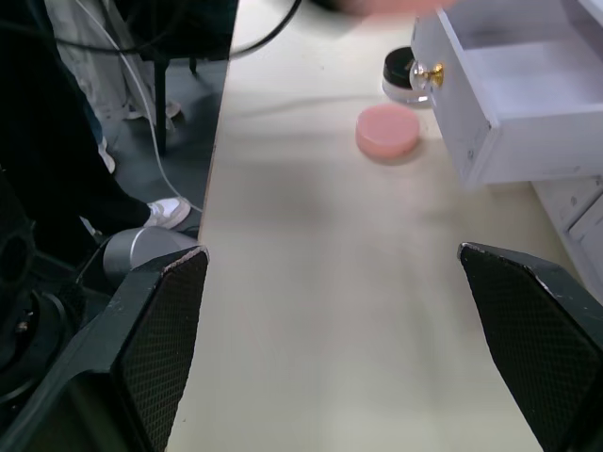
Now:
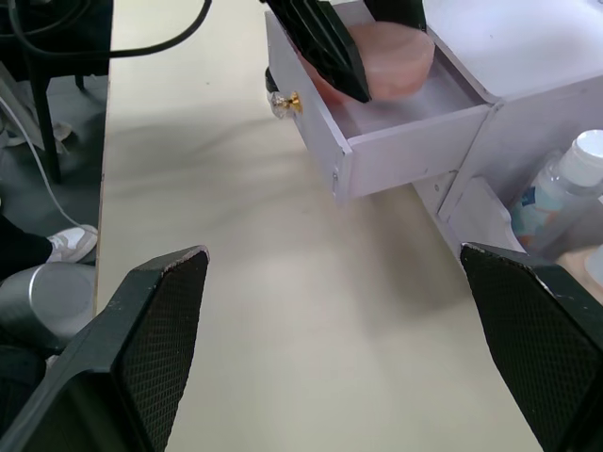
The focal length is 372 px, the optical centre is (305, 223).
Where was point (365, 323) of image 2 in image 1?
[463, 339]
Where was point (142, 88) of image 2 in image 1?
[256, 67]
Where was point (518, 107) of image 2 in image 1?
out of view
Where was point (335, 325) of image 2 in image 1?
[429, 335]
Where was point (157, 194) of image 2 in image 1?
[259, 171]
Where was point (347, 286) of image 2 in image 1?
[447, 295]
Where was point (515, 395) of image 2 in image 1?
on the gripper
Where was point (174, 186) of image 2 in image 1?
[276, 166]
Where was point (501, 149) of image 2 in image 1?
out of view
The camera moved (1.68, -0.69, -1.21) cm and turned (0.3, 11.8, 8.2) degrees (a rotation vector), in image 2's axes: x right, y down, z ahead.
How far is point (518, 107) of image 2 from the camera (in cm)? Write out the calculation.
In image 1: out of view, so can't triangulate
Estimated depth ≈ 19.6 cm
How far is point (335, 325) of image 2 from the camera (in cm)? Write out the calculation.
In image 1: (429, 335)
Lens distortion: small
Corrected for the turn = (429, 335) rotated by (-0.3, -11.8, -8.2) degrees = (363, 319)
Disparity in x = 363 - 335 = 28 px
Pixels from centre = 363 - 305 = 58 px
Depth = (focal length · move right - pixels from centre · move ahead) / disparity = (372 · 1.68 - 58 · (-1.21)) / 28 = (624.96 - (-70.18)) / 28 = 695.14 / 28 = 24.8 cm
